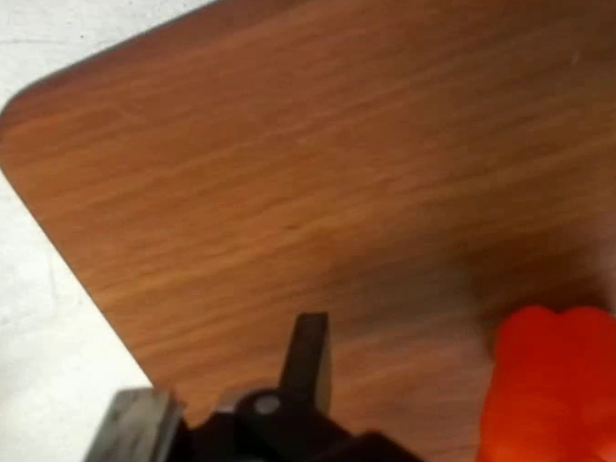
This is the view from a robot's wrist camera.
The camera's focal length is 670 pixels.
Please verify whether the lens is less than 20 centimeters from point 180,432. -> Yes.
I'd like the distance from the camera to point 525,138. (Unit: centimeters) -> That's 17.2 centimeters.
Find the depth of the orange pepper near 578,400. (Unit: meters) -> 0.151 meters.
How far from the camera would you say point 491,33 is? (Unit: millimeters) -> 163 millimeters, roughly.
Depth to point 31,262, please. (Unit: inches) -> It's 46.3 inches away.
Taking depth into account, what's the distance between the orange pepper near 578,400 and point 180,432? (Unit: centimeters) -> I get 9.4 centimeters.
